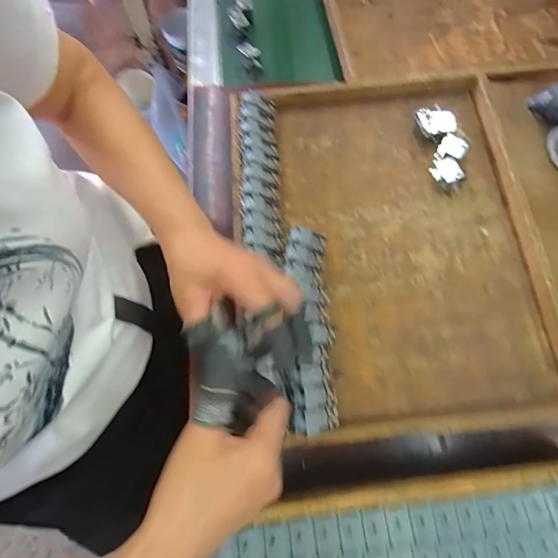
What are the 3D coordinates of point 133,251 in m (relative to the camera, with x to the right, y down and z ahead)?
(-0.163, -0.036, 0.426)

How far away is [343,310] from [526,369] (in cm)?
23.0

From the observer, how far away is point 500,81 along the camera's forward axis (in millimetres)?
534

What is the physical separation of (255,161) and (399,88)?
26.1 cm

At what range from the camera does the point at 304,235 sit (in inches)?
17.61

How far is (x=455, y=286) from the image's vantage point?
45.6 centimetres

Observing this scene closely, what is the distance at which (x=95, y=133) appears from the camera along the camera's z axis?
327mm

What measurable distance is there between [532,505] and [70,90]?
1.931 feet

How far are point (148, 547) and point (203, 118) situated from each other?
59.1cm

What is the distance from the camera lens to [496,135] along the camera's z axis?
1.481 ft

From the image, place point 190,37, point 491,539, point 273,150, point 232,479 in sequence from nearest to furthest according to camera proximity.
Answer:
point 232,479
point 491,539
point 273,150
point 190,37

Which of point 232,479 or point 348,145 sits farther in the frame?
point 348,145

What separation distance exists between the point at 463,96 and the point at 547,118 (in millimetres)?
138

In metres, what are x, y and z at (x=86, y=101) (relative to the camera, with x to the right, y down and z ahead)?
(-0.171, -0.163, 0.323)

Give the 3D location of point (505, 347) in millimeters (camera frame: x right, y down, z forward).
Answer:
(283, 81, 423)

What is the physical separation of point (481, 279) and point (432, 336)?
0.102m

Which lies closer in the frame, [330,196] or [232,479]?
[232,479]

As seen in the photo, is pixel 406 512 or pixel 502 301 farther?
pixel 502 301

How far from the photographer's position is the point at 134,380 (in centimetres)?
40.8

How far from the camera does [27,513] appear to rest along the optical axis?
43.2cm

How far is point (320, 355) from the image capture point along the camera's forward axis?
43.2cm

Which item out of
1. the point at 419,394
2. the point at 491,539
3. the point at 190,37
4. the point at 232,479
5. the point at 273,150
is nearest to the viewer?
the point at 232,479

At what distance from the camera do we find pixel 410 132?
1.668ft
